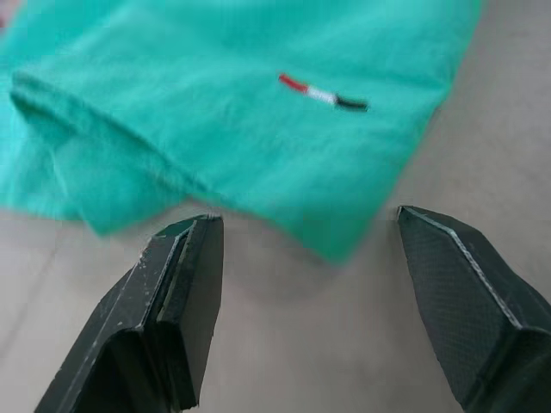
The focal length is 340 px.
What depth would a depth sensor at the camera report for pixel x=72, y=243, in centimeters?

14 centimeters

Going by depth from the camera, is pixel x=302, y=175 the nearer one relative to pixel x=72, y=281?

yes

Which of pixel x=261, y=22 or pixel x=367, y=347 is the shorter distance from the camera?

pixel x=367, y=347

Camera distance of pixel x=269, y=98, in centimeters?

11 centimeters

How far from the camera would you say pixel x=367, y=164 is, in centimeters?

10 centimeters

